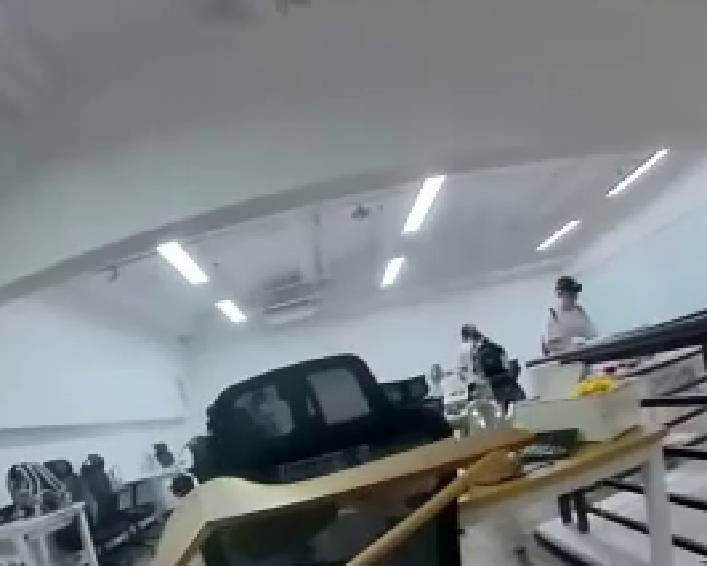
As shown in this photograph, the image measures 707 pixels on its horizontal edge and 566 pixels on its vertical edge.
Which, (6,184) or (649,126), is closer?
(6,184)

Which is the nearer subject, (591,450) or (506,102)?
(591,450)

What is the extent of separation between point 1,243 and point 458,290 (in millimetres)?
5284

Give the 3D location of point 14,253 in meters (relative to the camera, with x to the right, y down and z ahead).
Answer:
(-1.931, -0.256, 1.914)

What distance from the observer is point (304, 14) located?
240.5cm

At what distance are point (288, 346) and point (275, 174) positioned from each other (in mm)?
3885

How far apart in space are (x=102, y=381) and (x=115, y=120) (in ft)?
10.53

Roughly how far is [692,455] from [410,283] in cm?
480.1

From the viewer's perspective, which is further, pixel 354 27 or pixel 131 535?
pixel 131 535

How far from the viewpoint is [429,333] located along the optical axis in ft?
18.65

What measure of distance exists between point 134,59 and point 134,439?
169.96 inches

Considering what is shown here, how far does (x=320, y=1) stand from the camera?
2434 mm

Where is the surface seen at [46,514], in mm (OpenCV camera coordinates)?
(-2247, 1583, 2125)

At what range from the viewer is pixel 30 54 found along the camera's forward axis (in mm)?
1875

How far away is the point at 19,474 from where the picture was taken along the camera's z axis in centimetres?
215.2

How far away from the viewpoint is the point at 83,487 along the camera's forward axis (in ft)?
9.88

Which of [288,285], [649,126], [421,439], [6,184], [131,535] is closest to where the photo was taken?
[421,439]

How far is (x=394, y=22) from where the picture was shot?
2.45 meters

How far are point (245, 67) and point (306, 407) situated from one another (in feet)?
7.42

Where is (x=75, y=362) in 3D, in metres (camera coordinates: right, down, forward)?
(-2.947, 0.741, 3.656)

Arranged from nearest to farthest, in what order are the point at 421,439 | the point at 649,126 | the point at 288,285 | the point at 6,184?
the point at 421,439, the point at 6,184, the point at 649,126, the point at 288,285

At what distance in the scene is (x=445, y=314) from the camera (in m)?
5.73

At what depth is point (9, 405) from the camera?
2.53m
